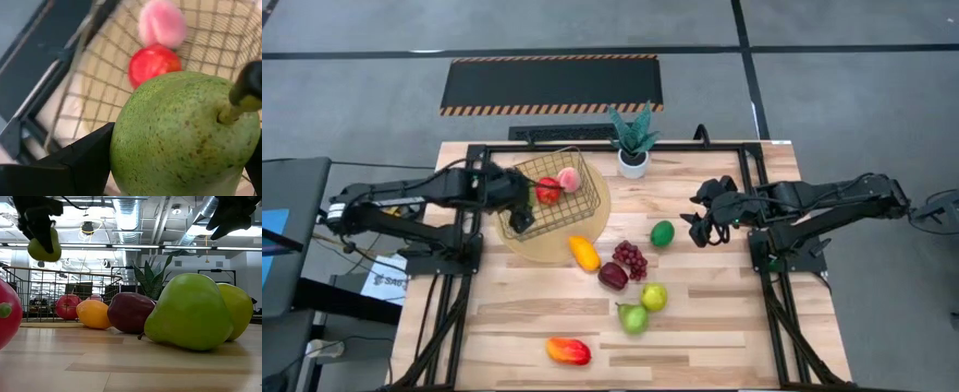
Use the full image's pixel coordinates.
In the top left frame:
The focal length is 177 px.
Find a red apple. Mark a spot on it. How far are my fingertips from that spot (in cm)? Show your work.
Where the fingertips would meet: pixel (173, 130), depth ≈ 11.0 cm
Red apple: pixel (154, 62), depth ≈ 25.1 cm
Forward = object depth − fingertip depth = 25.1 − 11.0 = 14.1 cm
Right of the fingertips ≈ -1.4 cm
Down from the fingertips ≈ -7.2 cm
Distance = √(forward² + right² + down²) = √(14.1² + (-1.4)² + (-7.2)²) = 15.9 cm
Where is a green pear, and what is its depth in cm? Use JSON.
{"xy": [183, 135], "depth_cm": 6.6}
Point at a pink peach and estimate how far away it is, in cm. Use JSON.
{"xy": [163, 21], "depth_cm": 24.8}
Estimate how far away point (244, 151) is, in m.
0.067
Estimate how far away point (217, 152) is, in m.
0.064
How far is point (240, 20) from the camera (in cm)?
29.8
